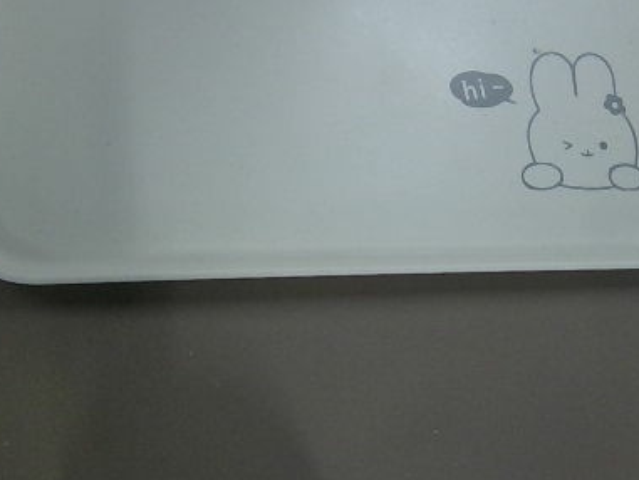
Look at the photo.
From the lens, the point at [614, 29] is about 34.3 cm away.
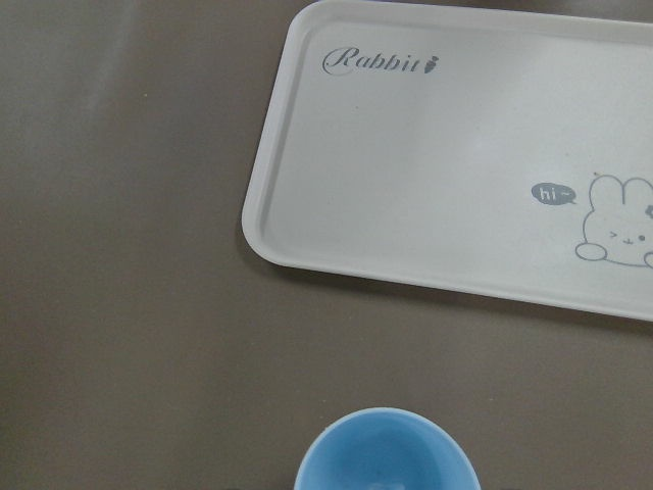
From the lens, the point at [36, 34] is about 39.9 cm away.
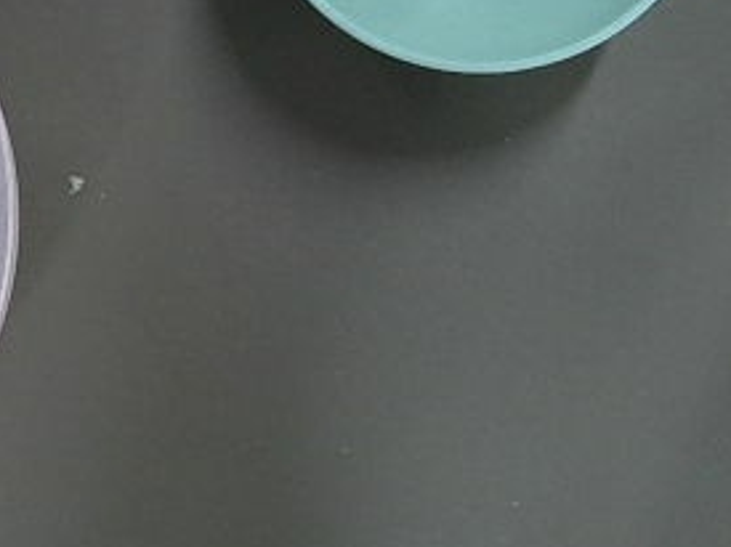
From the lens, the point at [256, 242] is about 39.4 cm away.
